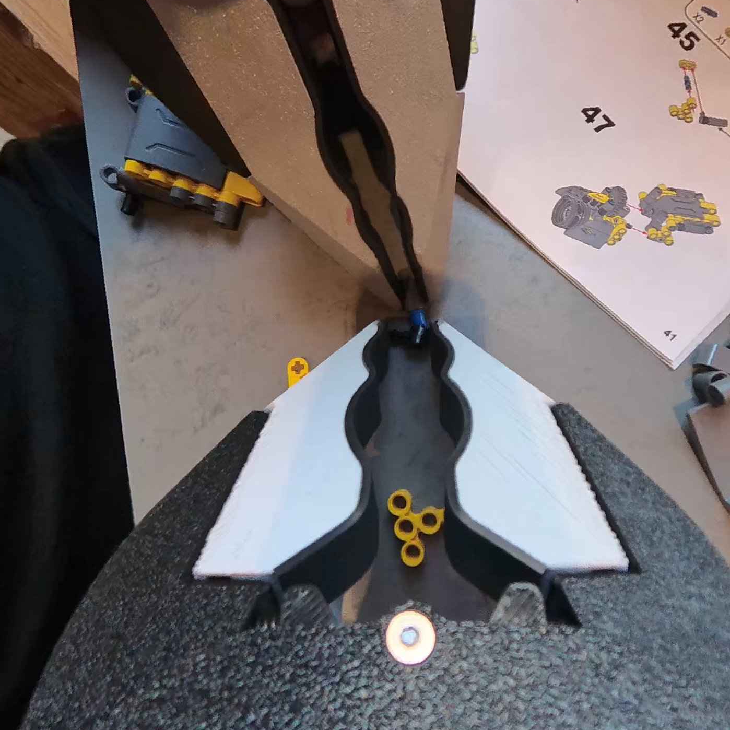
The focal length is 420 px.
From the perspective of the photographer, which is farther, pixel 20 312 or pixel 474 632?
pixel 20 312

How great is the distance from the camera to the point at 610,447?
8.0cm

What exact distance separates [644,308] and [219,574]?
0.149 metres

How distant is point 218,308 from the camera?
0.563 feet

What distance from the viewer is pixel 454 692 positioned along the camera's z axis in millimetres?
46

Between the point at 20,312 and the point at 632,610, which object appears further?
the point at 20,312

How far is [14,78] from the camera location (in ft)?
2.524

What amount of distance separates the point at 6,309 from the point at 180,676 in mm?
209

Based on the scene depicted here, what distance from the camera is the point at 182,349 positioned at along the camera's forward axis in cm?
17.2

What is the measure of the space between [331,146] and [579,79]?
0.098 meters

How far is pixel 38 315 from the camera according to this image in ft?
0.686

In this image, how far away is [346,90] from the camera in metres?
0.170

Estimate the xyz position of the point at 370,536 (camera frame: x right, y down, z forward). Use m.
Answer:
(0.002, 0.030, 0.073)

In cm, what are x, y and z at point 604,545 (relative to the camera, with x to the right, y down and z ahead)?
(3.8, 2.9, 6.2)

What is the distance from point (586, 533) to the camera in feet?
0.211

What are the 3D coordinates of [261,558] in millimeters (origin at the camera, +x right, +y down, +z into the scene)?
(-15, 30, 67)

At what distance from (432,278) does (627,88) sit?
0.107m

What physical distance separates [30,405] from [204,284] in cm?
9.4

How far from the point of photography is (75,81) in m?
0.794

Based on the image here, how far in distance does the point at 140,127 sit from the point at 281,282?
0.237ft
